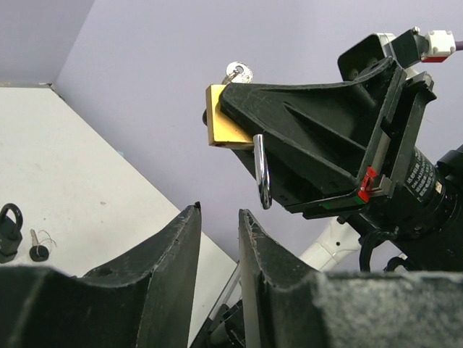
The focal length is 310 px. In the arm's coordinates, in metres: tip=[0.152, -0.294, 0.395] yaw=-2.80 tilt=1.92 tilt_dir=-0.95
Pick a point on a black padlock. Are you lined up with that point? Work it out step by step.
Black padlock: at (1, 235)
Spot straight below the gripper: below the picture
Error right in the picture ≈ -0.141 m
Error up in the picture ≈ 0.222 m
Picture right, in the arm's axes = (cos(yaw), sin(yaw)) = (cos(-2.80), sin(-2.80)) = (-0.942, -0.335)
Picture up, in the arm's axes = (-sin(yaw), cos(yaw)) = (0.335, -0.942)
Move = error right · picture right + error up · picture up = -0.141 · (-0.942, -0.335) + 0.222 · (0.335, -0.942) = (0.207, -0.162) m
Target = tip + move = (0.152, -0.294) + (0.207, -0.162) = (0.359, -0.456) m
Distance to move = √(0.207² + (-0.162)²) = 0.263 m
Lined up (within 0.02 m)? 0.263 ≥ 0.02, so no
